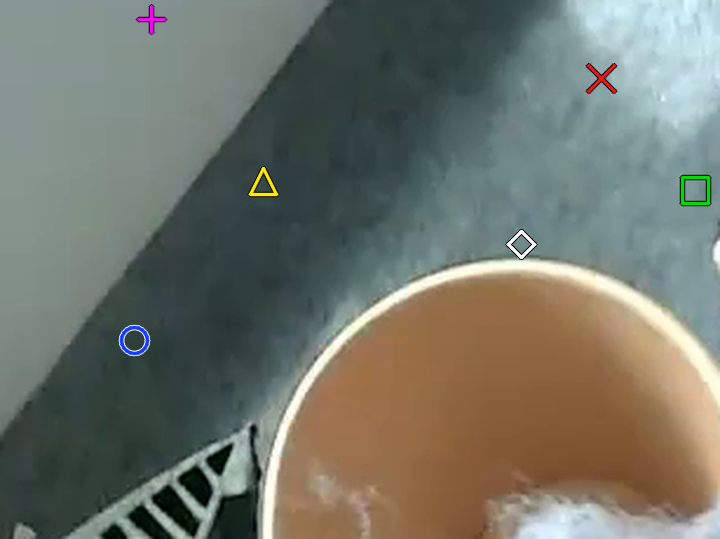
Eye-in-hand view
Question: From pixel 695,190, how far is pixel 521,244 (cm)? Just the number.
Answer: 6.6

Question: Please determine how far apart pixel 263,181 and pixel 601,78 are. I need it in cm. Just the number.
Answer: 15.4

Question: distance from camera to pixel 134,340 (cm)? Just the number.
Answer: 46.8

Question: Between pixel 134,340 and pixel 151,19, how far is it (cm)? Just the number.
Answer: 14.0

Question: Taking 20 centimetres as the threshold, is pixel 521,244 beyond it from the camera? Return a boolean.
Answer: True

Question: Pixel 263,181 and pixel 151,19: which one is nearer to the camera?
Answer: pixel 151,19

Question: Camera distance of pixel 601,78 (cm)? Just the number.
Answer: 44.8

